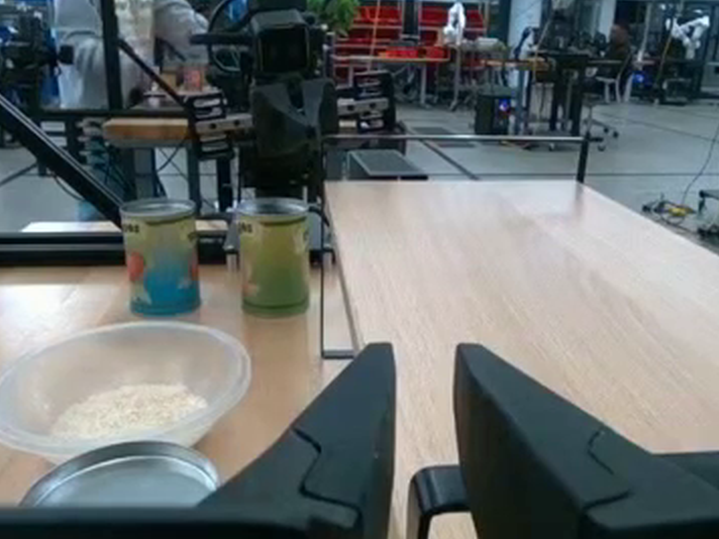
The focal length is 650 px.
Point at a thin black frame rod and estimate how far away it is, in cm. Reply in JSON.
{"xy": [108, 17], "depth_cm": 193.6}
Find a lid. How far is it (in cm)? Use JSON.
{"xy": [138, 473], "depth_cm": 23.9}
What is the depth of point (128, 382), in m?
0.472
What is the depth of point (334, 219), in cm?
39.9
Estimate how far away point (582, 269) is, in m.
0.318
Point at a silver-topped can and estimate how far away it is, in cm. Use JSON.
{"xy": [160, 241], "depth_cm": 59.0}
